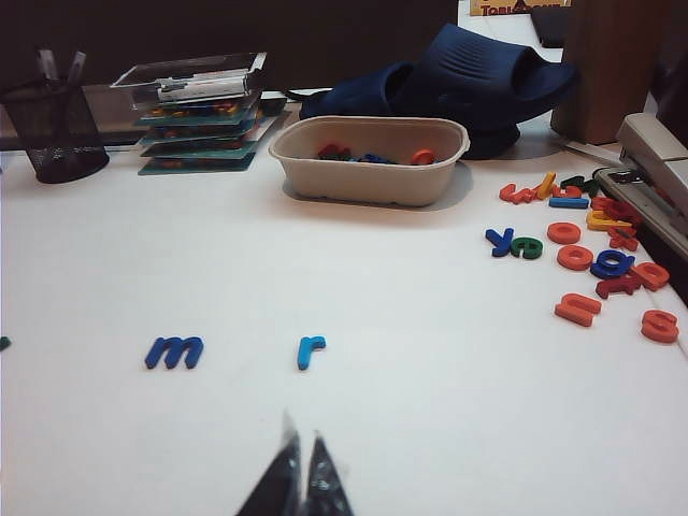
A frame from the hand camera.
Work out how far the point at (530, 311) is from the stapler seen at (656, 166). In cm, please. 16.9
Does the point at (514, 426) or the stapler seen at (656, 166) sit farther from the camera? stapler seen at (656, 166)
Roughly how much farther back than the point at (499, 198) is the point at (230, 117)? In cm, please. 11.7
Compared with the point at (540, 111), is the point at (213, 127) closer to the camera? (yes/no) no
